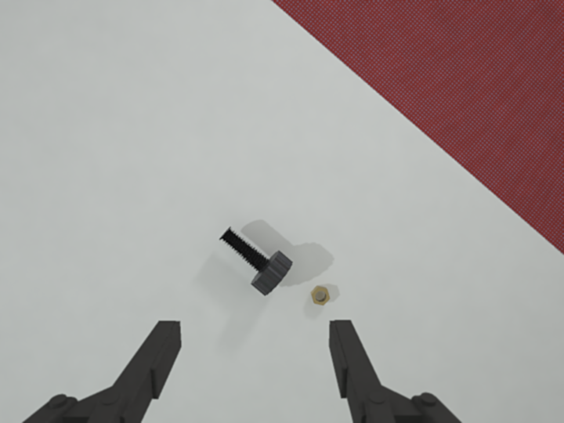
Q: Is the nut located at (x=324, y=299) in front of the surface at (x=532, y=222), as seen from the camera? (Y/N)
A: Y
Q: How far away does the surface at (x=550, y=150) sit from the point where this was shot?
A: 130.6 cm
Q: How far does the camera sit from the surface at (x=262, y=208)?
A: 45.2 cm
